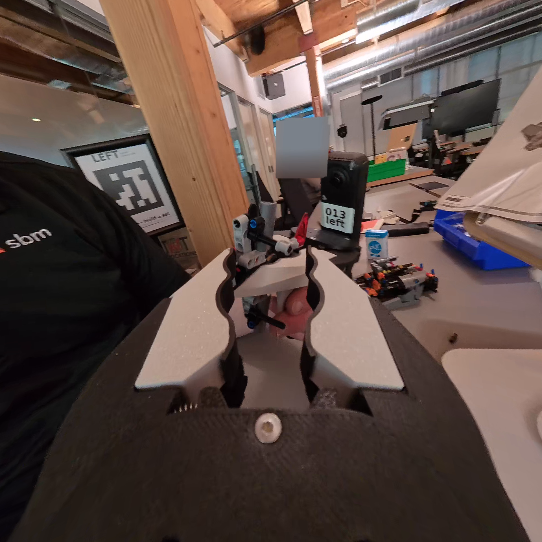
<question>Checking: how far is pixel (189, 118) from pixel (245, 541)?
1. 14.0 inches
2. 29.5 inches</question>
<answer>2</answer>
<question>Would you say pixel (259, 18) or pixel (284, 341) is farther from the camera?
1. pixel (259, 18)
2. pixel (284, 341)</question>
<answer>1</answer>
<question>Is pixel (102, 278) or is pixel (539, 297) the farther one from the camera?
1. pixel (539, 297)
2. pixel (102, 278)</question>
<answer>1</answer>
<question>Estimate how far from the lens pixel (245, 541) is.
1. 4.0 inches
2. 1.4 inches
3. 2.8 inches
4. 2.0 inches</question>
<answer>2</answer>
<question>Is pixel (496, 125) nearer to the point the photo was taken from than pixel (189, 118)?
1. No
2. Yes</question>
<answer>1</answer>
<question>Could you work out the distance between pixel (259, 18) and pixel (539, 297)?
1. 424.4 inches
2. 116.2 inches
3. 222.0 inches</question>
<answer>3</answer>
<question>Not the pixel distance, the real one: how far is pixel (496, 125) from pixel (284, 341)?
1. 36.6 inches
2. 71.7 inches
3. 140.5 inches
4. 275.4 inches</question>
<answer>4</answer>
